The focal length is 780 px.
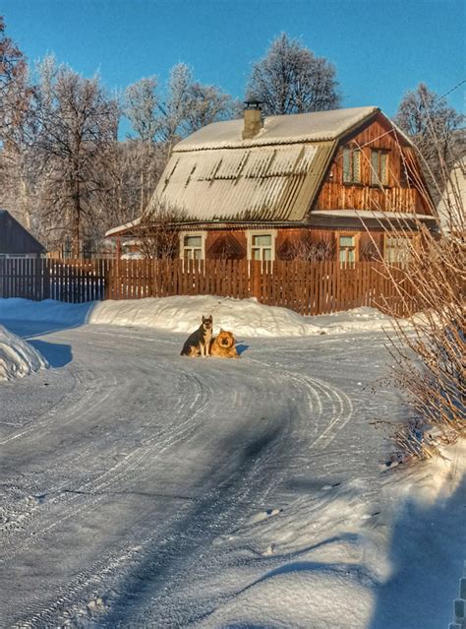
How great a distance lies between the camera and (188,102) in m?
63.1

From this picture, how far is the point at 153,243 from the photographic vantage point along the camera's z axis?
28844 millimetres

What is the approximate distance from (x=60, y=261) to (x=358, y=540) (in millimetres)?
24489

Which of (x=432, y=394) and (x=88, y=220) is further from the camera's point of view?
(x=88, y=220)

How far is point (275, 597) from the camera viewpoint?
416 cm

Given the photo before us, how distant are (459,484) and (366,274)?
2076cm

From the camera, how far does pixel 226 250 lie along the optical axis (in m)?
31.7

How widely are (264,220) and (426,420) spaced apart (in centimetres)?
2229

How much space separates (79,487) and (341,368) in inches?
313

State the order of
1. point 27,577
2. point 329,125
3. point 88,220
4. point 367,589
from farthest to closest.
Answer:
1. point 88,220
2. point 329,125
3. point 27,577
4. point 367,589

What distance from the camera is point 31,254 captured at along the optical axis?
54.0 metres

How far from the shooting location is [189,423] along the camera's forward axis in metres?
9.38

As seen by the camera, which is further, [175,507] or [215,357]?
[215,357]

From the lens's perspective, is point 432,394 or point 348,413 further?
point 348,413

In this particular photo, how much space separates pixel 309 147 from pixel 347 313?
8747 millimetres

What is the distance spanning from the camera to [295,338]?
63.6 ft

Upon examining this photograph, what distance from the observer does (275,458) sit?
25.7 feet

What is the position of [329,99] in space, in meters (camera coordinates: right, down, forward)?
(7.82, -17.32, 63.28)

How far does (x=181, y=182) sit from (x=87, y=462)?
27060 millimetres

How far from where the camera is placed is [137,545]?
5.49 metres

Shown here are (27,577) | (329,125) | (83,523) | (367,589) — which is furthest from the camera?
(329,125)

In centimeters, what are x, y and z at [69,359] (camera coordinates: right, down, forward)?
(-305, 84, 1459)

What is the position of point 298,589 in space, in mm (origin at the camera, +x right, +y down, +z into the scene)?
(351, 1471, 4199)
